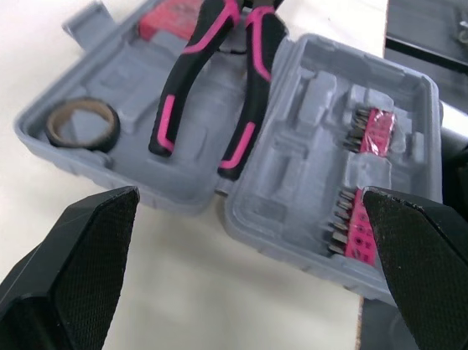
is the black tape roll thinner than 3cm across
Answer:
No
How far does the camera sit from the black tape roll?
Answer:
20.1cm
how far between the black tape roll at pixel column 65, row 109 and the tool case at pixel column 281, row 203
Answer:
14.3cm
